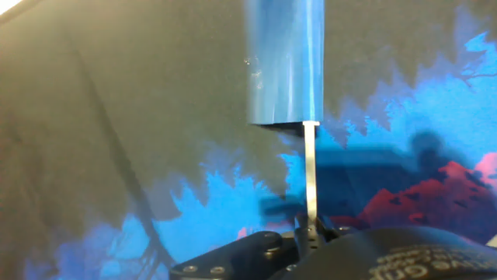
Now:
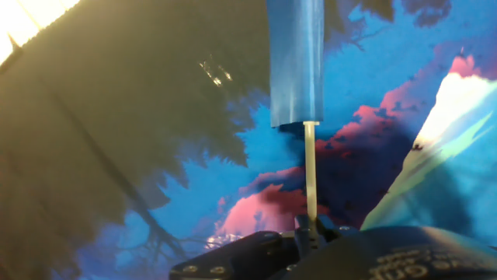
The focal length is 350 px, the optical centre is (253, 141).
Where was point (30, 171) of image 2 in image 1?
[30, 139]
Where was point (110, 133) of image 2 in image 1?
[131, 117]
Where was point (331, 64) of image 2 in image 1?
[424, 98]
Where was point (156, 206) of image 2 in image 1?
[163, 219]
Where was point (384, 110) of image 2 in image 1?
[479, 172]
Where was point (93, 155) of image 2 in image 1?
[105, 139]
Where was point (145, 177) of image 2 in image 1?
[159, 180]
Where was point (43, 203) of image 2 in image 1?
[36, 180]
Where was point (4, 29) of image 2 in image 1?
out of view
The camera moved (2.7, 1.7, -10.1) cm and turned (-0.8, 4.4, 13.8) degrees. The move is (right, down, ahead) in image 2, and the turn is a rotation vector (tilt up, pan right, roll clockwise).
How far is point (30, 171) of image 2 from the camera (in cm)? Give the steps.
Match in image 1: (30, 139)
Lens distortion: small
With the camera's turn undone = (30, 139) rotated by (0.8, -4.4, -13.8) degrees = (-4, 193)
Disparity in x = -4 − 30 = -34 px
Pixels from centre = -4 − 253 = -257 px
Depth = (focal length × move right − pixels from centre × move ahead) ÷ disparity = (350 × 2.7 − (-257) × (-10.1)) ÷ (-34) = (945 − 2595.7) ÷ (-34) = -1650.7 ÷ (-34) = 48.6 cm
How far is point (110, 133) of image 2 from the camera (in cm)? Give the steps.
Match in image 1: (131, 117)
Lens distortion: small
With the camera's turn undone = (131, 117) rotated by (0.8, -4.4, -13.8) degrees = (97, 145)
Disparity in x = 97 − 110 = -13 px
Pixels from centre = 97 − 253 = -156 px
Depth = (focal length × move right − pixels from centre × move ahead) ÷ disparity = (350 × 2.7 − (-156) × (-10.1)) ÷ (-13) = (945 − 1575.6) ÷ (-13) = -630.6 ÷ (-13) = 48.5 cm
